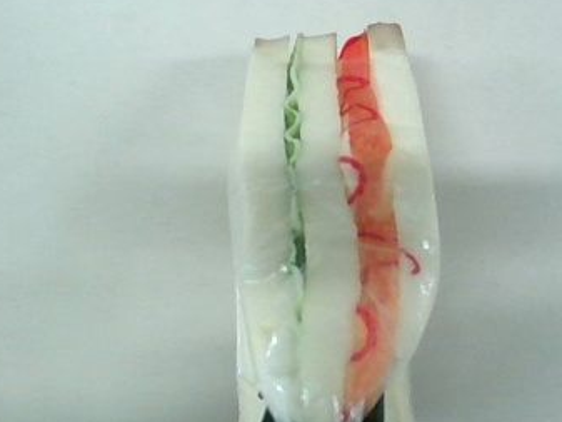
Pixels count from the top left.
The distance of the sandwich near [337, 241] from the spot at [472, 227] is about 134 millimeters.
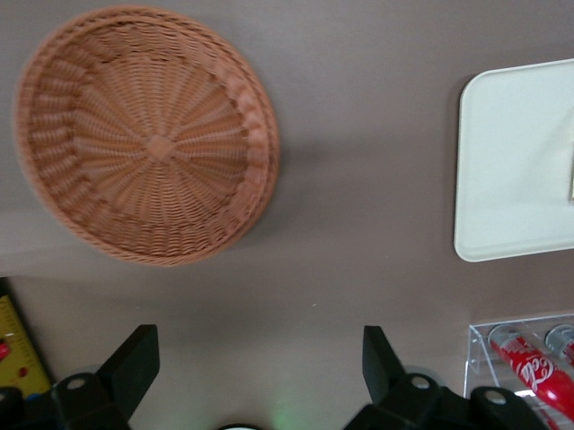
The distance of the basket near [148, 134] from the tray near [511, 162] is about 482 millimeters.
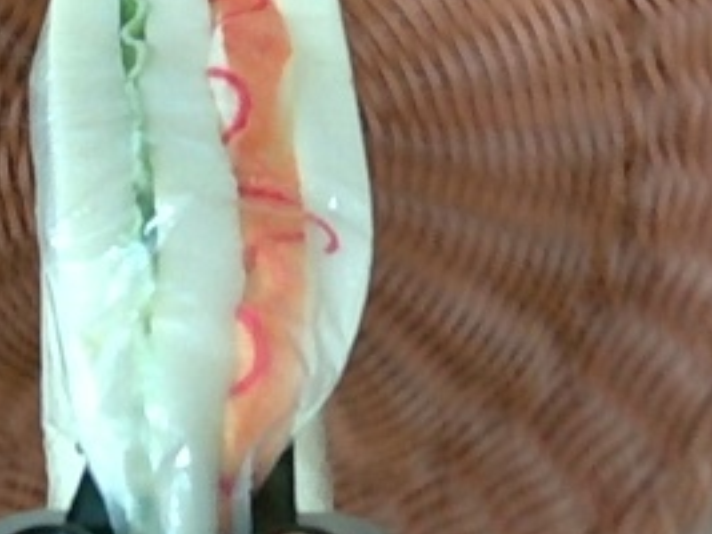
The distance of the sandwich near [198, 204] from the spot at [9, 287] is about 150 millimeters.
